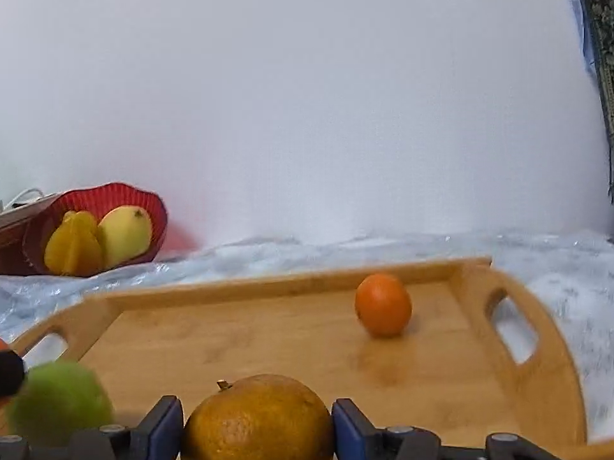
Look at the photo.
Not the pixel distance, the real one: how far is the green apple @ (59,405) from the tray @ (263,332)? Tell me briefly.
About 173 millimetres, straight-line.
What distance separates the green apple @ (59,405) from the camera? Tell me briefly.
Depth: 211 millimetres.
Any idea how wide the small orange @ (382,306) is? Tell me briefly.
Roughly 38 millimetres.
Depth estimate for the small orange @ (382,306), please. Tell me briefly.
294 millimetres.
